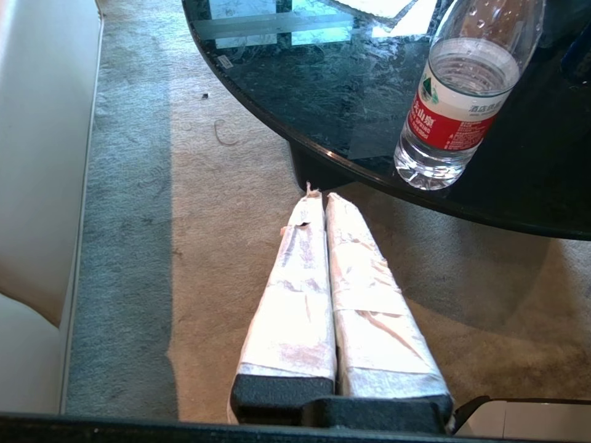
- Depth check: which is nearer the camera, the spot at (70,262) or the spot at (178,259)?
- Pretty sure it's the spot at (70,262).
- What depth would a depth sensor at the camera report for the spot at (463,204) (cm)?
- The spot at (463,204) sits about 38.3cm away.
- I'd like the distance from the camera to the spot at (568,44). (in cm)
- Around 51.3cm.
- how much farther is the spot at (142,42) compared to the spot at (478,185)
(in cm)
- That's about 78.8cm.
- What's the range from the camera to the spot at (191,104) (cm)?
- Depth: 105.2cm.
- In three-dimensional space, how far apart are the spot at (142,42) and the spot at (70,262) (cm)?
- It comes to 83.6cm.
